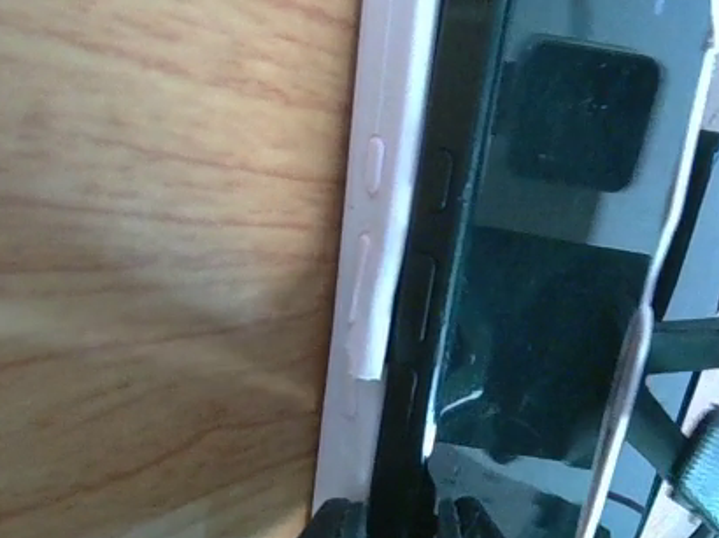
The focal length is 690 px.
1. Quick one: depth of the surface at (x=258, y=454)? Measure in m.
0.092m.
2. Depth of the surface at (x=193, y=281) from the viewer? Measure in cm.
7.6cm.
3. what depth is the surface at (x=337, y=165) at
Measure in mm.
88mm.
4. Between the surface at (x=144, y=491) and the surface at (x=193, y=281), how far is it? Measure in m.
0.025m.
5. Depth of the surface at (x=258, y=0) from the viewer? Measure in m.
0.072m.
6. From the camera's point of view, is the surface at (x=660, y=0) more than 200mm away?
No.
